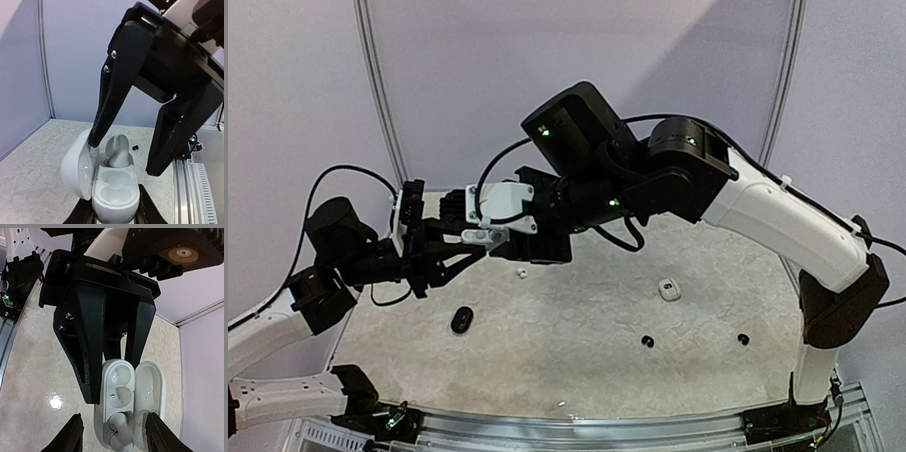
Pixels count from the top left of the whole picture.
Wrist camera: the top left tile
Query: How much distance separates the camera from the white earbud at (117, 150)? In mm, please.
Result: From the lens, the white earbud at (117, 150) is about 102 mm away.
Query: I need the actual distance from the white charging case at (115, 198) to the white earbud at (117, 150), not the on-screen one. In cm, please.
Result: The segment joining the white charging case at (115, 198) and the white earbud at (117, 150) has a length of 3.8 cm.
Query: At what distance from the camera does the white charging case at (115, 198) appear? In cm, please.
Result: The camera sees the white charging case at (115, 198) at a depth of 6.7 cm.
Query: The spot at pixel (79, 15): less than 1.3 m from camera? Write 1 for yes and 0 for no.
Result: 1
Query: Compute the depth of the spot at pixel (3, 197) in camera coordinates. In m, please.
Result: The depth of the spot at pixel (3, 197) is 0.398 m.
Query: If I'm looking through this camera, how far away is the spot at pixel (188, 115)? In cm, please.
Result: In this image, the depth of the spot at pixel (188, 115) is roughly 9.9 cm.
